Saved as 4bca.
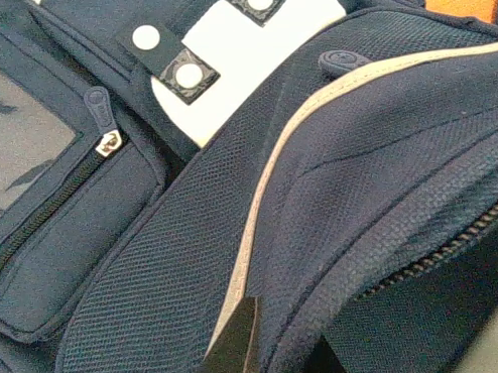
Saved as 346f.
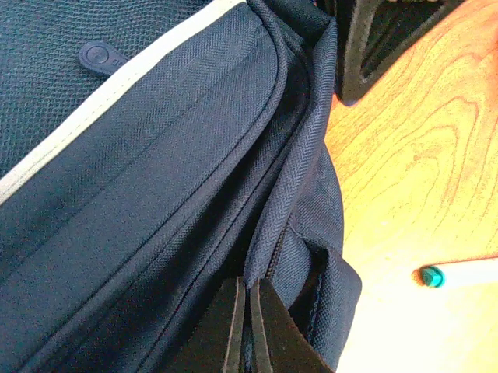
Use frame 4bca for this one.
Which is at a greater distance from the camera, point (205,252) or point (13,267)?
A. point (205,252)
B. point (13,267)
B
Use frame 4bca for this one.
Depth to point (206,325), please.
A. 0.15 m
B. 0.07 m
A
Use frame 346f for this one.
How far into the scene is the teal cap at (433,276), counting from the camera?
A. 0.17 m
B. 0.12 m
A
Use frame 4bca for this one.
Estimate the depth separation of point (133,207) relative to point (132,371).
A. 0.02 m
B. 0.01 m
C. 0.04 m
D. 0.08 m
D
